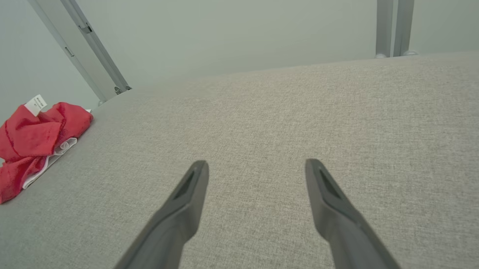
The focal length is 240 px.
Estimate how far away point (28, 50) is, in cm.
72.9
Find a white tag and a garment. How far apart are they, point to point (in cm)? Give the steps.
White tag: pixel (36, 103), depth: about 39.3 cm
Garment: pixel (24, 141), depth: about 37.0 cm
Offset in the image plane: about 6.5 cm
Depth offset = 39.3 - 37.0 = 2.3 cm
Straight-line distance = sqrt(offset in the image plane^2 + depth offset^2) = sqrt(6.5^2 + 2.3^2) = 6.9 cm
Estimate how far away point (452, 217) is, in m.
0.155
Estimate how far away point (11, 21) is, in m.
0.682
